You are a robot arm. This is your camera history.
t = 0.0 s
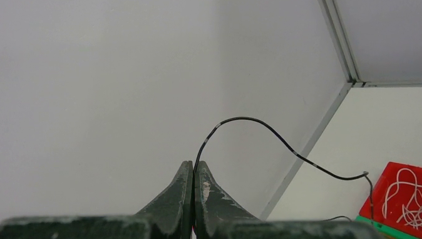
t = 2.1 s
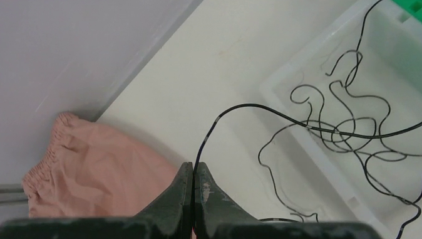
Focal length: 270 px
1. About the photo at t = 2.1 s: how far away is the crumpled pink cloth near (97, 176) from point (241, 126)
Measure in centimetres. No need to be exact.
roughly 25 centimeters
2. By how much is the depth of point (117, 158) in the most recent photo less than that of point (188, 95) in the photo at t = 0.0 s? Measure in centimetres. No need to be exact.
11 centimeters
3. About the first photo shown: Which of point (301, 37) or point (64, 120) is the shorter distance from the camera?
point (64, 120)
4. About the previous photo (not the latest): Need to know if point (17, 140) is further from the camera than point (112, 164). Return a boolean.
false
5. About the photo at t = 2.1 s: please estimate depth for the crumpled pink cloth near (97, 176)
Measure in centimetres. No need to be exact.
roughly 42 centimeters
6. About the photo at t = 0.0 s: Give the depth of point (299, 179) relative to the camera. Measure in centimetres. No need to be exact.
roughly 66 centimeters
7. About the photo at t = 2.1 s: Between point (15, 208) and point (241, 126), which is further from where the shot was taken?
point (15, 208)
